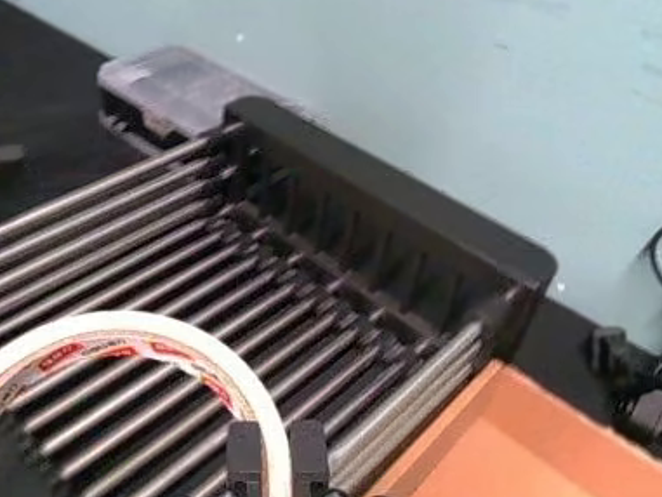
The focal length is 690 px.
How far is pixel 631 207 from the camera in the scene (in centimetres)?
39.7

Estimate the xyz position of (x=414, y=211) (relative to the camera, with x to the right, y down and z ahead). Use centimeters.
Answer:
(4.2, -1.9, 36.0)

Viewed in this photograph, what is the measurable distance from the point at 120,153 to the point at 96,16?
214mm

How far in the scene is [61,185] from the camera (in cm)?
48.0

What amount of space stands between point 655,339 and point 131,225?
31.5cm

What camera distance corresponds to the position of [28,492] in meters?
0.210

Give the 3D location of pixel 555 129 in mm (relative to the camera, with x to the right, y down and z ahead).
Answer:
(127, -68, 405)

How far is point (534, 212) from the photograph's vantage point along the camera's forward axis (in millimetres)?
438

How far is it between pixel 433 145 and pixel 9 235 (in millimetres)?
274

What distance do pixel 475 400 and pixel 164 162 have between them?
0.210 metres

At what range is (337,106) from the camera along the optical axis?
50.4 centimetres

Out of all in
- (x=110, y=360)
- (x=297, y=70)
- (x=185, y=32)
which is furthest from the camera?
(x=185, y=32)

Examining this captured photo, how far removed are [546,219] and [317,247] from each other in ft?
0.463

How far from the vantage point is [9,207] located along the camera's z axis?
453 mm

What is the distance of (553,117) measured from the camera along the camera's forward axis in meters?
0.403

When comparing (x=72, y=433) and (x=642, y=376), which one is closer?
(x=72, y=433)

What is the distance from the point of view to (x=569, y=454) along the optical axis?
1.130 feet

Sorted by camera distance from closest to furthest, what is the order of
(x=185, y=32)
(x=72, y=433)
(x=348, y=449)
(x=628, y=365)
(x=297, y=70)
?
(x=348, y=449)
(x=72, y=433)
(x=628, y=365)
(x=297, y=70)
(x=185, y=32)

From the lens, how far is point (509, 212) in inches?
17.75

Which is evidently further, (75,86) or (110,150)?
(75,86)

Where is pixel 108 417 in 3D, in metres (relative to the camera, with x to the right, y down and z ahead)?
(-0.108, 0.083, 0.325)

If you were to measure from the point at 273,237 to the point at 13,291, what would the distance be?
16.4 centimetres

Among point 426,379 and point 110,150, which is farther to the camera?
point 110,150
